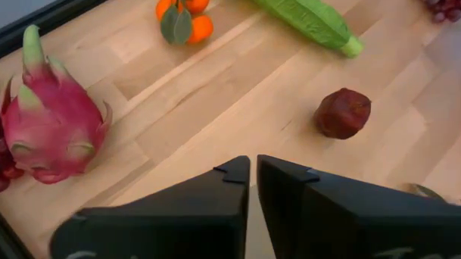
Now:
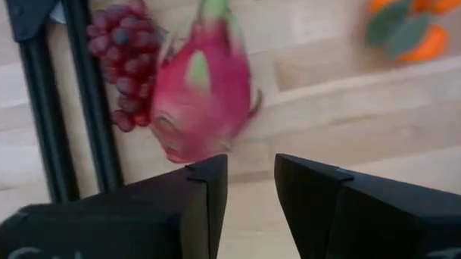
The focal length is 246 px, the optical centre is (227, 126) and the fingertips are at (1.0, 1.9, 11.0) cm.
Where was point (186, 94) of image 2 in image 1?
[26, 118]
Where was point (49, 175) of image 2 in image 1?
out of view
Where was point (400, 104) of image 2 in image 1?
[214, 71]
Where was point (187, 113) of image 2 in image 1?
[35, 133]
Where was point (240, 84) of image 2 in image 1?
[74, 98]
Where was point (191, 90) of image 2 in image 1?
[27, 113]
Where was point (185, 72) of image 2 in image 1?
[16, 102]
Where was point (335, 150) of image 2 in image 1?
[189, 121]
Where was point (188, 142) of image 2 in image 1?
[49, 157]
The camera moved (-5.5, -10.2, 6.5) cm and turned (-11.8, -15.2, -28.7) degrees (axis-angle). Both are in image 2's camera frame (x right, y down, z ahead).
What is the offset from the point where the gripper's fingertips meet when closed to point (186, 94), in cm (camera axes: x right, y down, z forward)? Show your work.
Match in image 1: (26, 118)
Lens distortion: small
Corrected for the turn = (26, 118) rotated by (11.8, 15.2, 28.7) degrees = (143, 0)
Disparity in y = 0 - 94 = -94 px
Pixels from centre = 0 - 126 = -126 px
Depth = (focal length × move down - pixels from centre × move ahead) / disparity = (246 × (-10.2) - (-126) × 6.5) / (-94) = (-2509.2 - (-819)) / (-94) = -1690.2 / (-94) = 18.0 cm
Right of the camera = (x - centre x) × depth / focal length = (186 - 227) × 18.0 / 246 = -3.0 cm
Down from the camera = (y - centre y) × depth / focal length = (94 - 126) × 18.0 / 246 = -2.3 cm
Offset = (right, down, depth) - fingertips = (-3.0, -2.3, 18.0) - (1.0, 1.9, 11.0) = (-4.0, -4.2, 7.0) cm
Is that point where the fingertips would close? no
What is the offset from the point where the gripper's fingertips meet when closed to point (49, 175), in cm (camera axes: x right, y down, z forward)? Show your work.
Match in image 1: out of view, so can't triangulate
Depth ≈ 25.6 cm
Right of the camera ≈ -18.8 cm
Down from the camera ≈ 5.1 cm
Offset = (right, down, depth) - fingertips = (-18.8, 5.1, 25.6) - (1.0, 1.9, 11.0) = (-19.8, 3.2, 14.6) cm
Is that point where the fingertips would close? no
